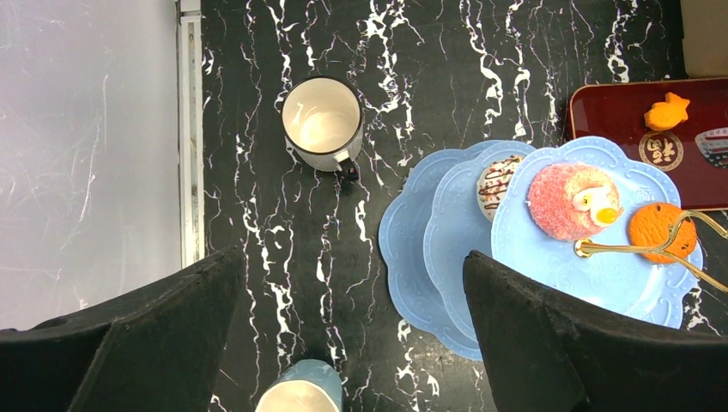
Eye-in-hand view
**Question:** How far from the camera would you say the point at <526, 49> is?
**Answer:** 49.9 cm

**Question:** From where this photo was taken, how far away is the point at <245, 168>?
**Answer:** 49.1 cm

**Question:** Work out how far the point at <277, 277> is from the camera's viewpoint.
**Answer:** 47.2 cm

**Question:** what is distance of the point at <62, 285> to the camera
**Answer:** 31.6 cm

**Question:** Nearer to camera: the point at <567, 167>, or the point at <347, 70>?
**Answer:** the point at <567, 167>

